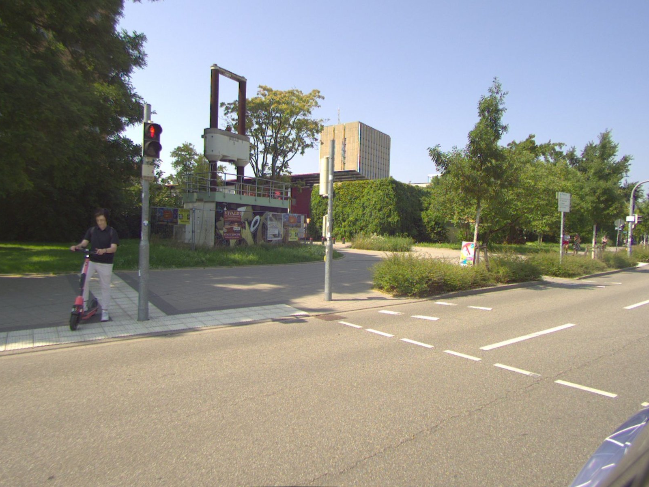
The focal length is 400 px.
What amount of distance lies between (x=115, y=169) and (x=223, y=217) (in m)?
4.68

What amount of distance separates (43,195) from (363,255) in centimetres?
1601

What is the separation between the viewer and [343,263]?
16220mm

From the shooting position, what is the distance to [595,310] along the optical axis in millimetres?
8872

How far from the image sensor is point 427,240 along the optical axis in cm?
4105

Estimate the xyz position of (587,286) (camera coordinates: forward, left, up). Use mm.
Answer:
(13374, -8280, -1297)

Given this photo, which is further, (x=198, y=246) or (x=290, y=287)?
(x=198, y=246)

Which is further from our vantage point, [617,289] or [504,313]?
[617,289]

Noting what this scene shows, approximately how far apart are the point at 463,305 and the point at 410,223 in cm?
3058

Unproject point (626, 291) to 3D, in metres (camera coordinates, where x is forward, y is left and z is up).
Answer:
(12.29, -8.65, -1.32)

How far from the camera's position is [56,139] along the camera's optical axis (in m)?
11.3

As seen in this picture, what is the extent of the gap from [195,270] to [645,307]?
452 inches

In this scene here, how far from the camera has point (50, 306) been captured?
279 inches

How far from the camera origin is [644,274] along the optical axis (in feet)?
60.9

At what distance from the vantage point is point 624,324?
750 cm

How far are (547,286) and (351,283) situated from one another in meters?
6.37

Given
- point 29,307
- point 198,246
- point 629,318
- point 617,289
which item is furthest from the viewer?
point 198,246

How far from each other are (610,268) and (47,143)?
23.7 meters

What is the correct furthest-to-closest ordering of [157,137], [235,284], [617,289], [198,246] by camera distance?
[198,246] → [617,289] → [235,284] → [157,137]

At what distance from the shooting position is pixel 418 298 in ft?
32.0

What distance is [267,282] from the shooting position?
425 inches

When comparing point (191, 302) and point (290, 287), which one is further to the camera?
point (290, 287)

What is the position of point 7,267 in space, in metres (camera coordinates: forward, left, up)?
(10.19, 8.48, -0.62)
